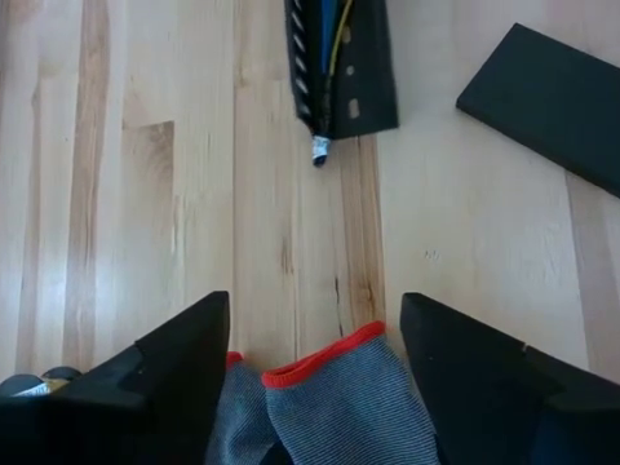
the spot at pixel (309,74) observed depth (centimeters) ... 25.7
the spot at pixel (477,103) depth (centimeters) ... 22.9
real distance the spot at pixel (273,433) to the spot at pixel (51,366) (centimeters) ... 18.4
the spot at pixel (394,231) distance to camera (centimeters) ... 24.1
